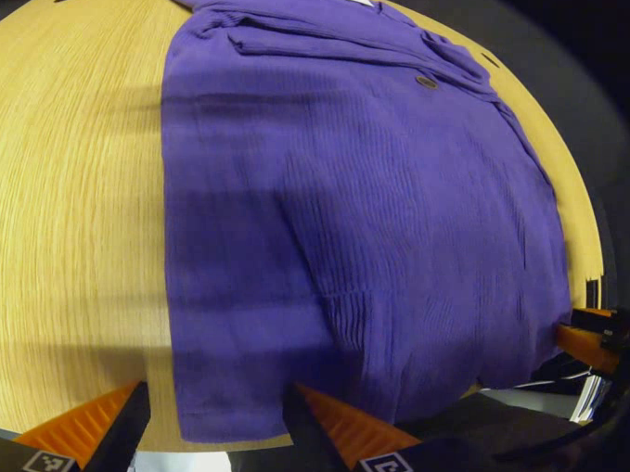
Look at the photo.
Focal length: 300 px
<question>Let me know the depth of the purple button-up shirt at column 356, row 212. Give it in millimetres. Digits only.</question>
<answer>187</answer>
<question>What's the 3D distance the light wooden table at column 11, row 212 to the purple button-up shirt at column 356, row 212? Give it in millimetres. Digits only.</question>
<answer>230</answer>
<question>What distance is the light wooden table at column 11, row 212 from the camera at? Give it in millimetres. Digits only.</question>
<answer>118</answer>
<question>how far is it the point at column 177, row 249 to the point at column 402, row 80
Give it in millimetres. Digits only.</question>
<answer>289</answer>
